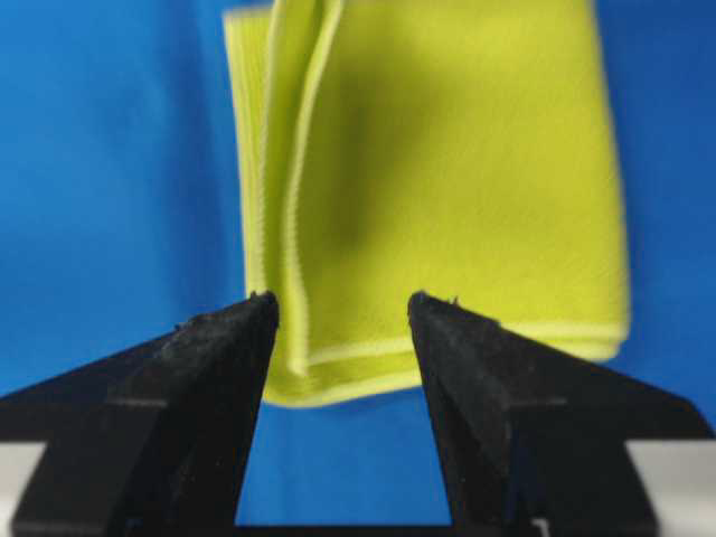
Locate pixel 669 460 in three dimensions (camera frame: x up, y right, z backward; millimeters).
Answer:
(-18, 32, -73)

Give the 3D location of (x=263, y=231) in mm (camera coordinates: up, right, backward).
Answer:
(18, -33, -270)

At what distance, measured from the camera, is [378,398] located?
28.6 cm

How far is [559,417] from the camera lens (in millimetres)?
81

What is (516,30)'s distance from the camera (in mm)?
282

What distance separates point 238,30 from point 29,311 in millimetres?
139

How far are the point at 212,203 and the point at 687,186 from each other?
194 millimetres

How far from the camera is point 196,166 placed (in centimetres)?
29.8

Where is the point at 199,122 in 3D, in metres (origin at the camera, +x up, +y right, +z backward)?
(0.064, -0.063, -0.299)

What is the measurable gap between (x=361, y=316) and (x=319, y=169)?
0.191ft

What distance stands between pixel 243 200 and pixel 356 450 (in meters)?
0.11

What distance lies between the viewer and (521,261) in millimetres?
269

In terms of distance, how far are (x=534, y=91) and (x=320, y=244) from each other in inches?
4.00

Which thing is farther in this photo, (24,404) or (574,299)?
(574,299)

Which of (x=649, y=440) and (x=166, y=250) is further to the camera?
(x=166, y=250)

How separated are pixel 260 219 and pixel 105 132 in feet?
0.27

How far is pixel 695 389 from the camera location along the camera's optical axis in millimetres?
288

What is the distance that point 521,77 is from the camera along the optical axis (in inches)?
11.06

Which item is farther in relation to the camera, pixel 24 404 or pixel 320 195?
pixel 320 195

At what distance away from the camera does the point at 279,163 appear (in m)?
0.27

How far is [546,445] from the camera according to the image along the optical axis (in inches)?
3.00
